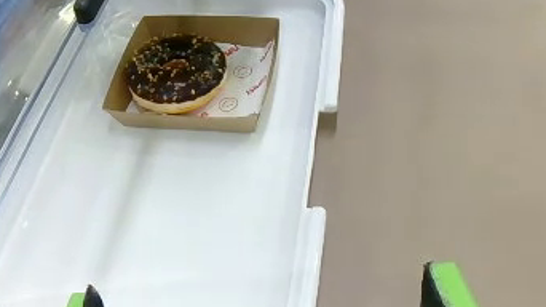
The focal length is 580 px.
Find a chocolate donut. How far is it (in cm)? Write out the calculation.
Location: (174, 72)
Opposite edges: (126, 73), (224, 73)
Apparent size = 224 - 126 = 98 px
Actual size ≈ 9.0 cm
Depth = focal length × actual size / apparent size = 580 × 9.0 / 98 = 53.3 cm
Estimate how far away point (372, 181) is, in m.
0.452
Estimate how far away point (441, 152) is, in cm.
46.1
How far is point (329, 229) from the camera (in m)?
0.429
